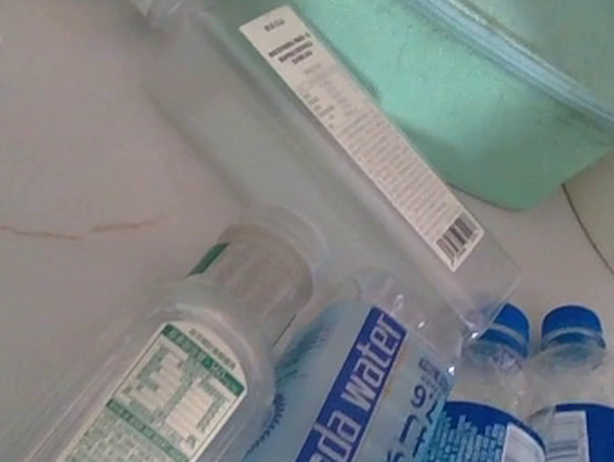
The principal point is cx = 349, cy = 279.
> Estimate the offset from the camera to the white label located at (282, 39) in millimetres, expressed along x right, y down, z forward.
(-26, -94, 280)
